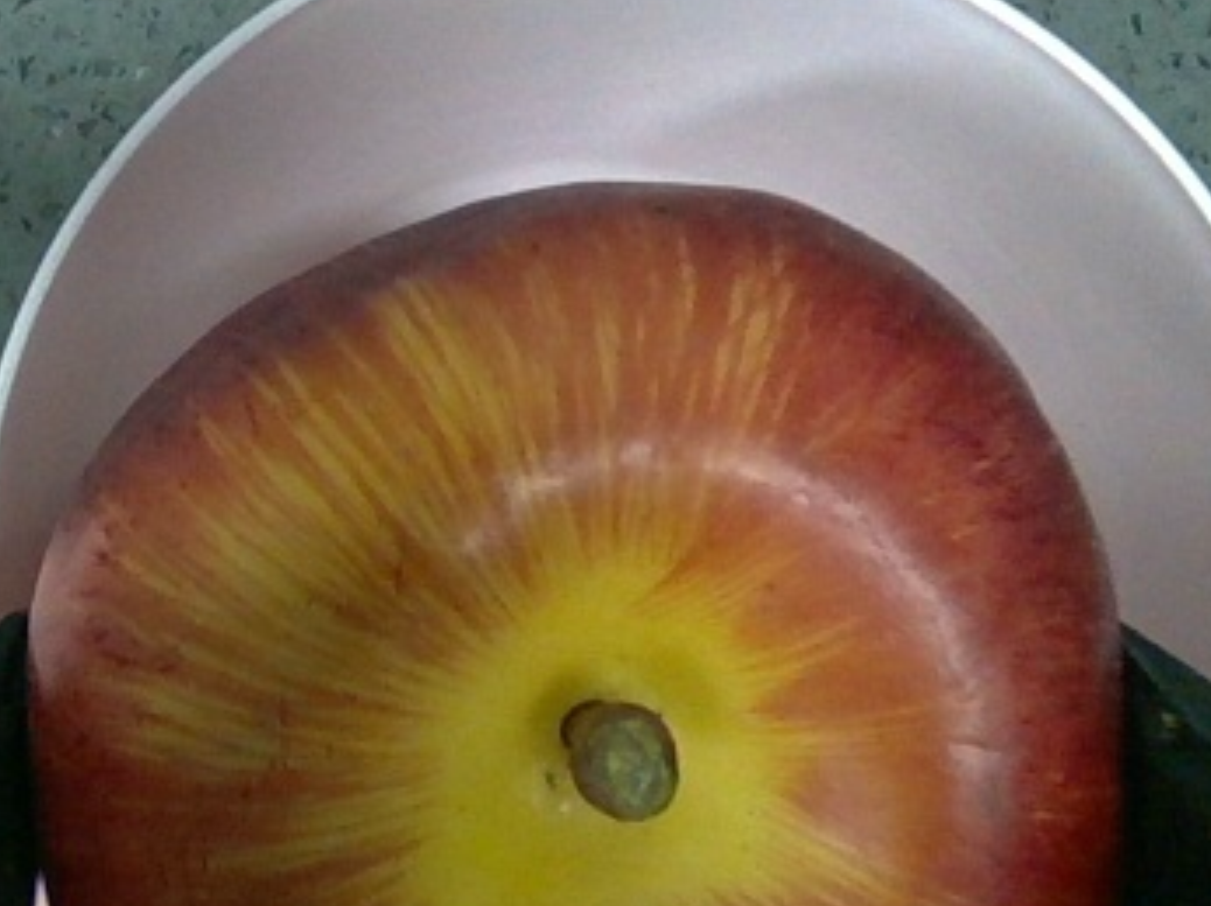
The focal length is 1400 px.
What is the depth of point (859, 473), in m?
0.081
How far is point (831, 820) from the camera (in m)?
0.080
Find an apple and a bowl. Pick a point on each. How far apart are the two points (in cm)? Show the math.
Apple: pixel (579, 627), depth ≈ 8.1 cm
Bowl: pixel (635, 40), depth ≈ 14.0 cm
Offset across the image ≈ 5.1 cm
Depth offset = 14.0 − 8.1 = 5.9 cm
Total distance = √(offset across the image² + depth offset²) = √(5.1² + 5.9²) = 7.8 cm
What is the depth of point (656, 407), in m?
0.081
